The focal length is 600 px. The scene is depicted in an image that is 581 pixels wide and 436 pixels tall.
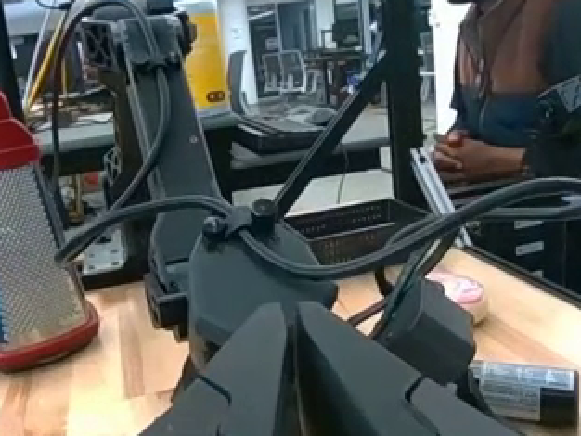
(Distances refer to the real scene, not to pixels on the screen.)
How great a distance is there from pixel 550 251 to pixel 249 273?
752mm

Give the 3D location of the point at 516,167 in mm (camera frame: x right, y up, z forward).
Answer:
(348, 78, 965)

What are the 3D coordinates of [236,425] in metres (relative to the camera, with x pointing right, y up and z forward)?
(-0.006, -0.022, 0.063)

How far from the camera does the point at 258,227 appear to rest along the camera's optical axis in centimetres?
28.4

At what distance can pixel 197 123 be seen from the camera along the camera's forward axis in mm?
402

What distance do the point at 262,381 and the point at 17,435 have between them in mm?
448

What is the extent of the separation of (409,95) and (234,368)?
75.8 centimetres

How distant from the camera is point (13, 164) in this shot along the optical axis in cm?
51.4

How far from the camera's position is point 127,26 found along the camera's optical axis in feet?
1.369

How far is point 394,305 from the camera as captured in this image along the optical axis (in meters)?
0.304

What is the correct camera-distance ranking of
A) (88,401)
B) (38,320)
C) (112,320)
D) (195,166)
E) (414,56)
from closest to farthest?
(195,166) < (88,401) < (38,320) < (112,320) < (414,56)

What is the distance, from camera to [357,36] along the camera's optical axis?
4335mm

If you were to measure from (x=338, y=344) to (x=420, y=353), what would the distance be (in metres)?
0.211

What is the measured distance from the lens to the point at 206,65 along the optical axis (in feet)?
3.746

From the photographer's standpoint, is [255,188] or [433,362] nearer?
[433,362]

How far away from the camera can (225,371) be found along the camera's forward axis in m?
0.076

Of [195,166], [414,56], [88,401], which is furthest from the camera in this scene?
[414,56]

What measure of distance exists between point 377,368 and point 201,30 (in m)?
1.123

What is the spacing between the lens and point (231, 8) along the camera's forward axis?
425.0cm

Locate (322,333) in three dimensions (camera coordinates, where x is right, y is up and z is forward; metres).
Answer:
(0.005, -0.018, 0.092)

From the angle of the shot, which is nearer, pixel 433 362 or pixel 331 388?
pixel 331 388

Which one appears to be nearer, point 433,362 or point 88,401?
point 433,362
